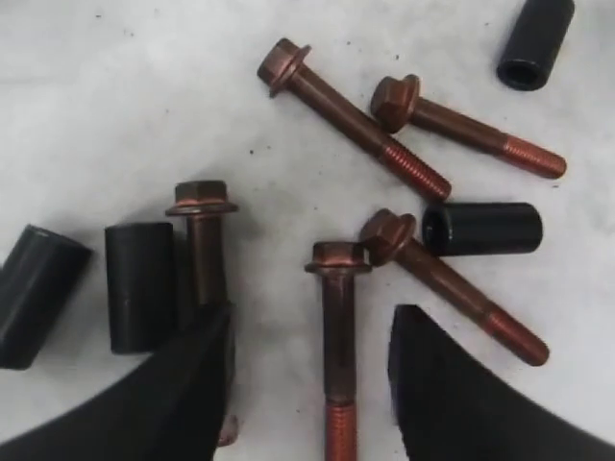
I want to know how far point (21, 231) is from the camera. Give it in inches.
approx. 5.2 inches

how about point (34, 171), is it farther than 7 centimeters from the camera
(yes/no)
yes

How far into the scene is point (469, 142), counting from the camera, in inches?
approx. 6.4 inches

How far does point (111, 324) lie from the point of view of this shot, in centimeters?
approx. 12.3 centimeters

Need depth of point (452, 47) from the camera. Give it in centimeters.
approx. 17.3 centimeters

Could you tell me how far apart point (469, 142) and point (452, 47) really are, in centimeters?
approx. 3.8 centimeters

